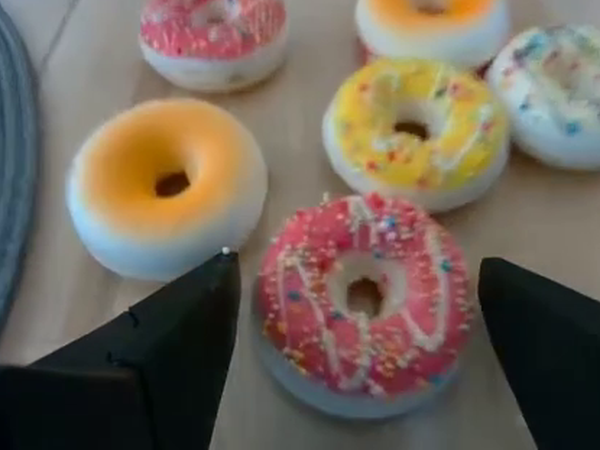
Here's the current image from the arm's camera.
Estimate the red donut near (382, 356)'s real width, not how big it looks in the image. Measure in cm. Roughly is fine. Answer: 4 cm
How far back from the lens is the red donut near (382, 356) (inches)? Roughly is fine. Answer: 4 in
